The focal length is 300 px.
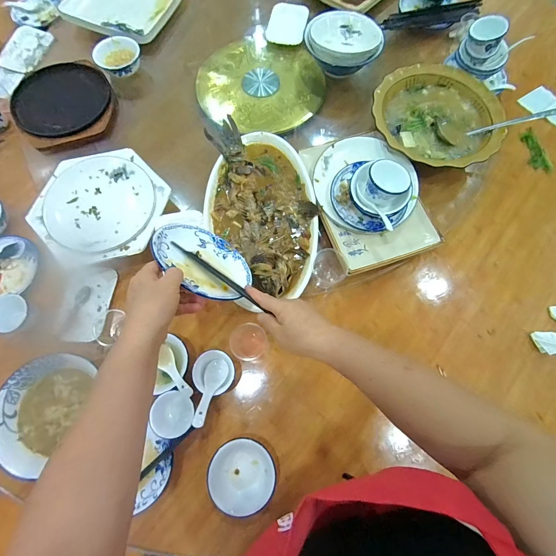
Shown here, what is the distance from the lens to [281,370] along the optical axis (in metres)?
0.579

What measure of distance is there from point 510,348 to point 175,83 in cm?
98.7

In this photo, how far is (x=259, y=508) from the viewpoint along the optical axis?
0.477 meters

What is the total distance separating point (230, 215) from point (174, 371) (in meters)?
0.315

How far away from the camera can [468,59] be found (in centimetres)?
68.9

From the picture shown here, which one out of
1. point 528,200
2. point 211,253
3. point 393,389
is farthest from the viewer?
point 528,200

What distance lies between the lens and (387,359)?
0.343m

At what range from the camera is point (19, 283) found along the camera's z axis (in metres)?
0.628

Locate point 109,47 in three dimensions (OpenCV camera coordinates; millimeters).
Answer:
(-400, -546, 708)

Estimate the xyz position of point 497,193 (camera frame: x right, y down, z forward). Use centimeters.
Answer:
(49.5, -19.0, 67.3)

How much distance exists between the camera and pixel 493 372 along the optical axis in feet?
1.866

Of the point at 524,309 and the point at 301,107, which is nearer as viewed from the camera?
the point at 524,309

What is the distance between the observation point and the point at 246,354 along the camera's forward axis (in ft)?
1.898

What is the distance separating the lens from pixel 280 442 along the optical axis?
0.544m

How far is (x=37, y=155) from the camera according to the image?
668 millimetres

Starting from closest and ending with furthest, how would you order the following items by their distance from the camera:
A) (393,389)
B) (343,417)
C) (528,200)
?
(393,389), (343,417), (528,200)

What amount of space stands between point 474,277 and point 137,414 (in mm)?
653

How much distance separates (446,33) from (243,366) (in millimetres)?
982

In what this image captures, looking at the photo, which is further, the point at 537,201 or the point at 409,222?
the point at 537,201

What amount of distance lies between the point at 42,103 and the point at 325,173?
2.210 ft

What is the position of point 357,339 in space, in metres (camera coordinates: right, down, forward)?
(0.094, 0.073, 0.356)

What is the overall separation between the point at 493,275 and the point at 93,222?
2.718 feet
